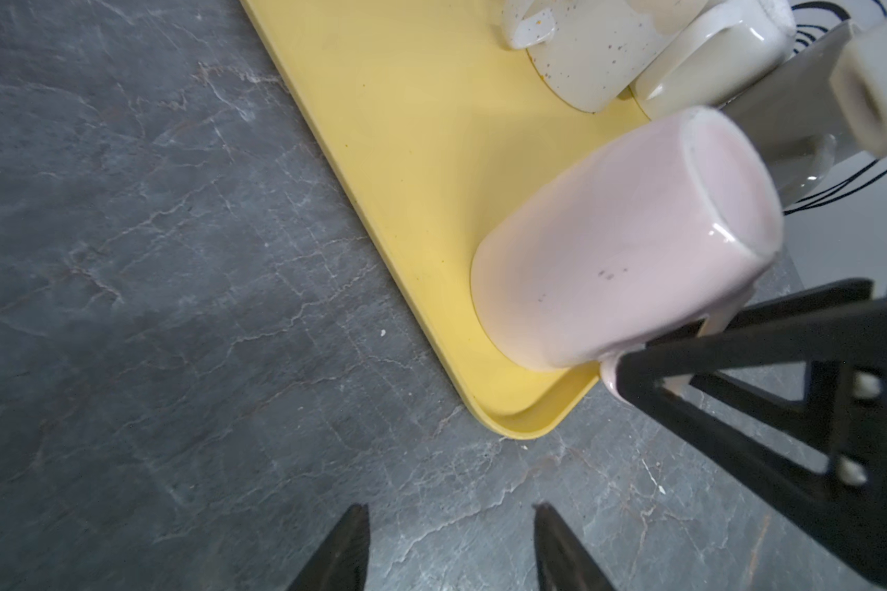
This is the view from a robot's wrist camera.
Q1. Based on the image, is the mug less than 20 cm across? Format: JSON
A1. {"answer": true}

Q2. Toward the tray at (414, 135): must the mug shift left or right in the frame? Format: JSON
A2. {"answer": "left"}

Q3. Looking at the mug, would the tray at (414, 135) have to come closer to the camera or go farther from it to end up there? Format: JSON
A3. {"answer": "closer"}

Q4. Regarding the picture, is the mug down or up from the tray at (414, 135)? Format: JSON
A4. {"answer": "down"}

